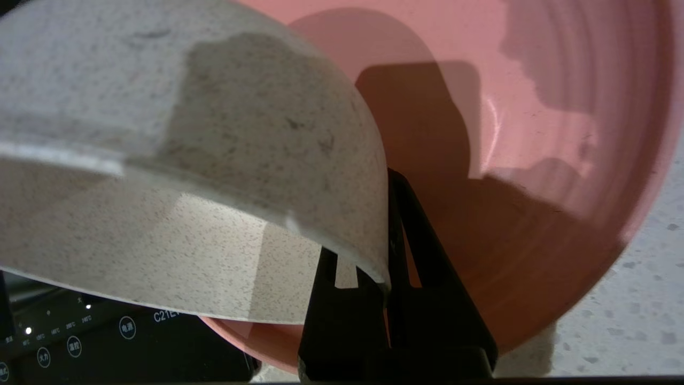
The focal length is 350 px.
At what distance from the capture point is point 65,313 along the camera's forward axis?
0.234 meters

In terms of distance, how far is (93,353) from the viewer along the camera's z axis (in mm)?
226

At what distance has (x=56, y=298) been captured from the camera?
23.5cm

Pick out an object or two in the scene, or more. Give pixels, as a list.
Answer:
- pink plate (534, 133)
- speckled counter (630, 299)
- cream-white bowl (214, 161)
